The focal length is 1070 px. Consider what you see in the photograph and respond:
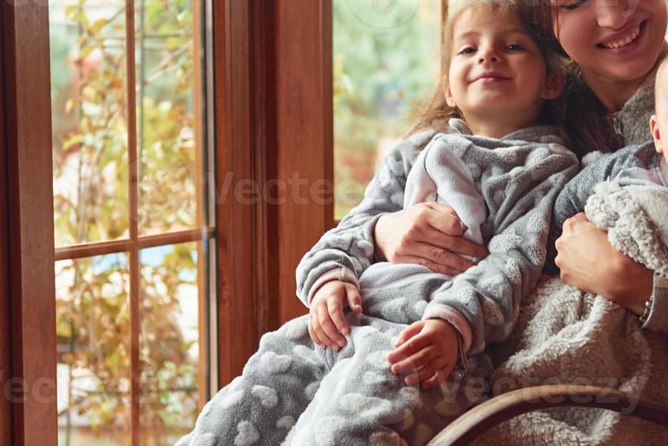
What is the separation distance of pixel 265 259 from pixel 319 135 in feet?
0.91

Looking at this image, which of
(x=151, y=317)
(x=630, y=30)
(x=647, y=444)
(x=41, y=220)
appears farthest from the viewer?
(x=151, y=317)

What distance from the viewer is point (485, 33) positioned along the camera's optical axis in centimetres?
149

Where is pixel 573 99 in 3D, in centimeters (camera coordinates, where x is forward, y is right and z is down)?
(160, 36, -19)

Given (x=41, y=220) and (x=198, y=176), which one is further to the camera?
(x=198, y=176)

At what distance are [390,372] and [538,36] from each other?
0.59 meters

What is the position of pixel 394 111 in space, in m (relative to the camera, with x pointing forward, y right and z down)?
(2.59, 0.15, -0.27)

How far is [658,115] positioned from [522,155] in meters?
0.22

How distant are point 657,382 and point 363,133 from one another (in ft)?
4.52

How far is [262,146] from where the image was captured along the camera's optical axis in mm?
2159

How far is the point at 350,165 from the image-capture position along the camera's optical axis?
244 cm

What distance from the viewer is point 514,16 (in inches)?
59.2

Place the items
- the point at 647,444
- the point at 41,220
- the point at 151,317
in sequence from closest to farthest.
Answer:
the point at 647,444 < the point at 41,220 < the point at 151,317

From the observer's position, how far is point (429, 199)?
4.97ft

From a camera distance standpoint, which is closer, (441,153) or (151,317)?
(441,153)

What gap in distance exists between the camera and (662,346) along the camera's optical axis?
1.28m

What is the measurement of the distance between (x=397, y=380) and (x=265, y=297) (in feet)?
3.16

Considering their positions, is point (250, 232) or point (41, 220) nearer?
point (41, 220)

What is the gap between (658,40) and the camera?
150 centimetres

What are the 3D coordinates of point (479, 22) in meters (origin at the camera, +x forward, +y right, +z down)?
(1.49, 0.20, -0.28)

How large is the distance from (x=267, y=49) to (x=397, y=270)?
0.86m

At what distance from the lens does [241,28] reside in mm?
2113

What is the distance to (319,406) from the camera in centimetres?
128
